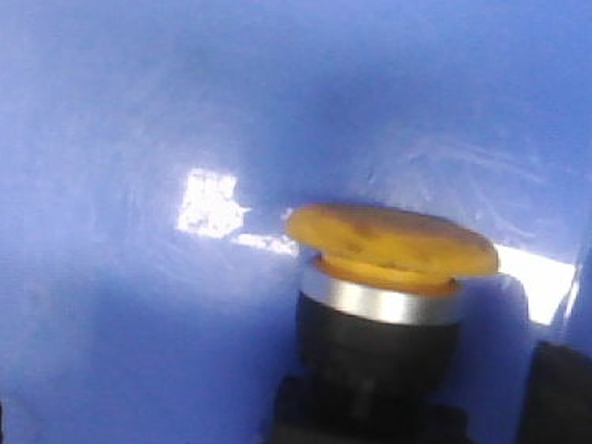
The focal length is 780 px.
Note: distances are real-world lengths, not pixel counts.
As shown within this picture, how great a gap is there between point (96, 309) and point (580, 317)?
90 mm

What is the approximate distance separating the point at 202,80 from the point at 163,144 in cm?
1.4

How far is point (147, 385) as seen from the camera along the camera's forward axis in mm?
148

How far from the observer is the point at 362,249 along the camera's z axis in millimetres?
124

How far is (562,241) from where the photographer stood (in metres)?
0.147

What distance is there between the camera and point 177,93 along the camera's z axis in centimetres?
14.6

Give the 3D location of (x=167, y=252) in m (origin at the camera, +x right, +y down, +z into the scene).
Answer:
(-0.024, 0.006, 0.147)

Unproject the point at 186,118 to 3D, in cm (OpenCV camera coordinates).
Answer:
(-2.1, -1.9, 14.6)

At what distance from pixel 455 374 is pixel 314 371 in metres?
0.032

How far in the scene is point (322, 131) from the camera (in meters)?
0.146

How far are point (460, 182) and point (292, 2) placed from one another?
4.6cm

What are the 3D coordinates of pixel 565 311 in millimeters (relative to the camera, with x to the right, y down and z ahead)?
(50, 16, 147)

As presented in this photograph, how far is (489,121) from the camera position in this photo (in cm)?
14.6

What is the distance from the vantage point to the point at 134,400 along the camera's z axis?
148 millimetres

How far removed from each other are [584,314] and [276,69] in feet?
0.236

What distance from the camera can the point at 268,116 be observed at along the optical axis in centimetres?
14.6

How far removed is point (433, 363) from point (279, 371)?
0.032 meters

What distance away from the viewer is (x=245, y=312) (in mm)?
147
